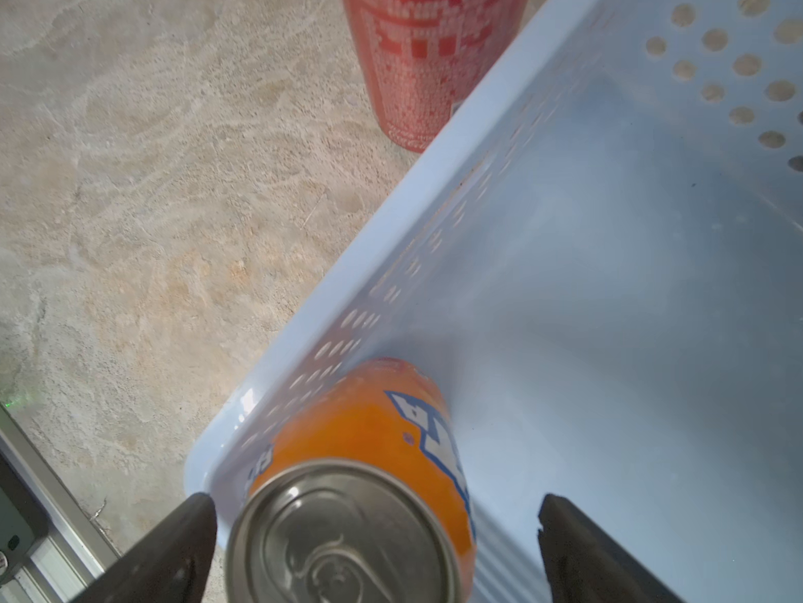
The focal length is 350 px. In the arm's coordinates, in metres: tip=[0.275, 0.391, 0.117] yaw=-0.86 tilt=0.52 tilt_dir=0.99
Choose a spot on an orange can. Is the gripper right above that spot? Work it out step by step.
Orange can: at (355, 522)
Going straight down, the gripper lands at: (378, 511)
Offset right in the picture ≈ -0.003 m
Offset up in the picture ≈ 0.006 m (as if seen from straight overhead; perspective puts the point's pixel below the landing spot)
Picture right, in the arm's axes = (cos(yaw), sin(yaw)) = (cos(-0.86), sin(-0.86)) = (0.652, -0.758)
Picture up, in the arm's axes = (-sin(yaw), cos(yaw)) = (0.758, 0.652)
Move = offset right × picture right + offset up × picture up = -0.003 × (0.652, -0.758) + 0.006 × (0.758, 0.652) = (0.003, 0.006) m
Goal = tip + move = (0.275, 0.391) + (0.003, 0.006) = (0.278, 0.397) m
Length of the move = √(0.003² + 0.006²) = 0.007 m
Lined up (within 0.02 m)? 0.007 < 0.02, so yes
